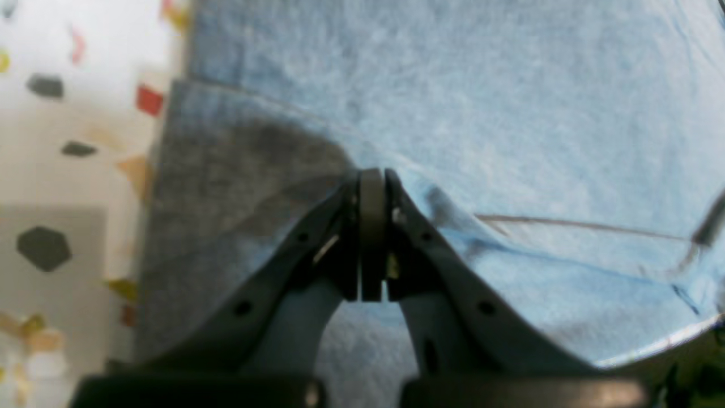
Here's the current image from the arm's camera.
In this image, the depth of the surface at <386, 151> is roughly 13.8 cm.
In this image, the depth of the surface at <323, 89> is roughly 12.4 cm.
In this image, the depth of the surface at <52, 238> is roughly 9.6 cm.
In this image, the depth of the surface at <137, 49> is roughly 9.8 cm.
In this image, the depth of the surface at <408, 227> is roughly 9.1 cm.
